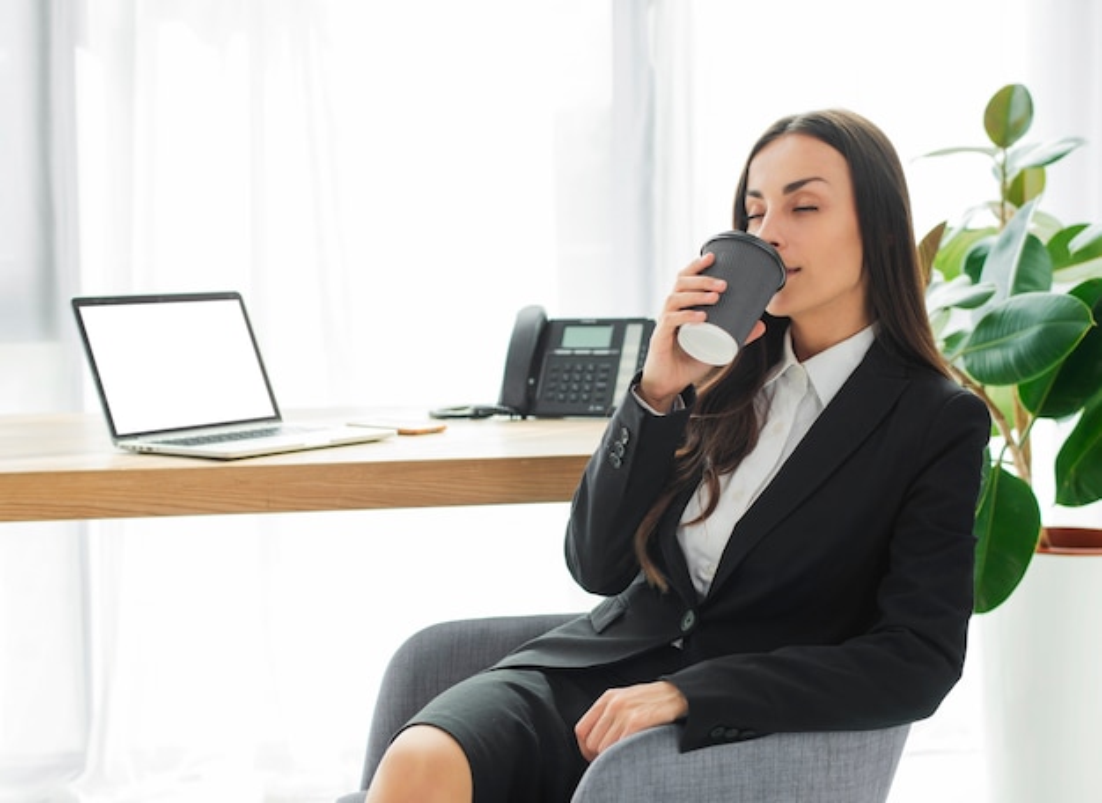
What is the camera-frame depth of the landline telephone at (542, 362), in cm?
212.9
